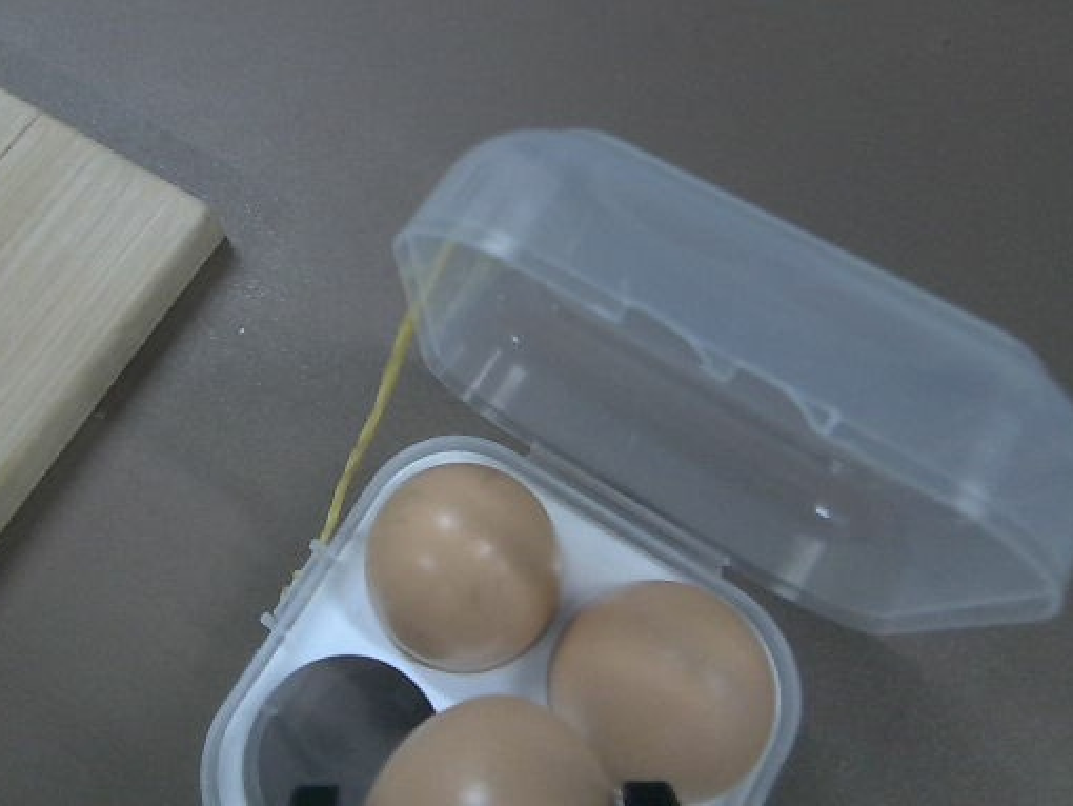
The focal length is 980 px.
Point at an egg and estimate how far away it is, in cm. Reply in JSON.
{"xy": [461, 548], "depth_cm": 19.3}
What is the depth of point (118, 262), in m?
0.269
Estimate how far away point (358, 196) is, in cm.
29.2
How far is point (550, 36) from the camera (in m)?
0.310
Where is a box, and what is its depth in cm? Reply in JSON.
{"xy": [550, 285], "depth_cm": 12.6}
